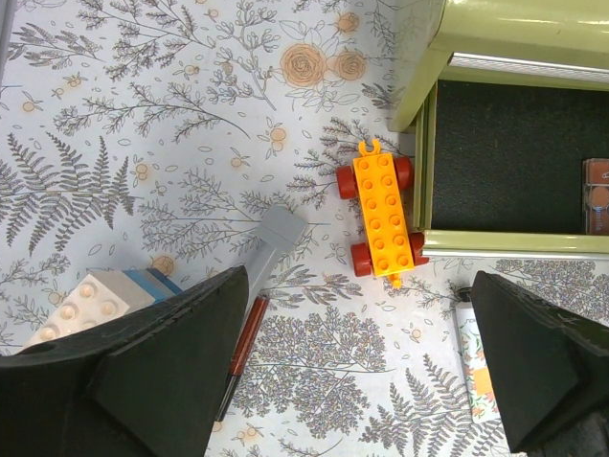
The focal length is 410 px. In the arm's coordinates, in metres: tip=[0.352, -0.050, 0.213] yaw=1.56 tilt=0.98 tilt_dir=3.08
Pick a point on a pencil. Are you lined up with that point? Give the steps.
Pencil: at (261, 303)
Going straight down, the gripper lands at: (340, 278)
Gap right in the picture ≈ -0.064 m
Gap up in the picture ≈ -0.021 m
Picture right, in the arm's axes = (cos(yaw), sin(yaw)) = (cos(1.56), sin(1.56)) = (0.011, 1.000)
Picture up, in the arm's axes = (-sin(yaw), cos(yaw)) = (-1.000, 0.011)
Move = gap right × picture right + gap up × picture up = -0.064 × (0.011, 1.000) + (-0.021) × (-1.000, 0.011) = (0.020, -0.064) m
Target = tip + move = (0.352, -0.050) + (0.020, -0.064) = (0.372, -0.114) m
Length of the move = √(0.020² + (-0.064)²) = 0.067 m
Lined up (within 0.02 m)? 0.067 ≥ 0.02, so no
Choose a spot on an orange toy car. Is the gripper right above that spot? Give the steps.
Orange toy car: at (377, 176)
Going straight down, the gripper lands at: (340, 278)
Gap right in the picture ≈ 0.028 m
Gap up in the picture ≈ 0.080 m
Picture right, in the arm's axes = (cos(yaw), sin(yaw)) = (cos(1.56), sin(1.56)) = (0.011, 1.000)
Picture up, in the arm's axes = (-sin(yaw), cos(yaw)) = (-1.000, 0.011)
Move = gap right × picture right + gap up × picture up = 0.028 × (0.011, 1.000) + 0.080 × (-1.000, 0.011) = (-0.080, 0.029) m
Target = tip + move = (0.352, -0.050) + (-0.080, 0.029) = (0.272, -0.021) m
Length of the move = √((-0.080)² + 0.029²) = 0.085 m
Lined up (within 0.02 m)? 0.085 ≥ 0.02, so no
